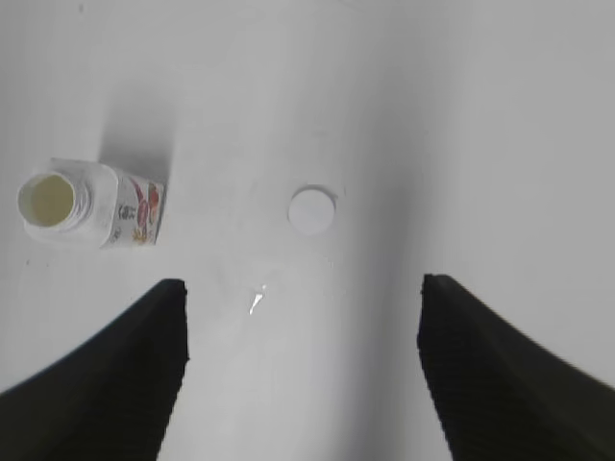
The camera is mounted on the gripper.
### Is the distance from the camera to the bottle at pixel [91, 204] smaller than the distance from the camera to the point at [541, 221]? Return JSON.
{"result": true}

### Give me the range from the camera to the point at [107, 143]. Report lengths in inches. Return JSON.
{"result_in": 16.0}

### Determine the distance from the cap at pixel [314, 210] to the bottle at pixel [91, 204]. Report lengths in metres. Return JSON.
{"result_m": 0.174}

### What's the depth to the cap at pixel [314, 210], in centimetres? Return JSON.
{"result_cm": 39.9}

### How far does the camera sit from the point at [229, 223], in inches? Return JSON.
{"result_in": 15.8}

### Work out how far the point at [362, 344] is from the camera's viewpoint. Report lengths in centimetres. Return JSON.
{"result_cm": 39.5}

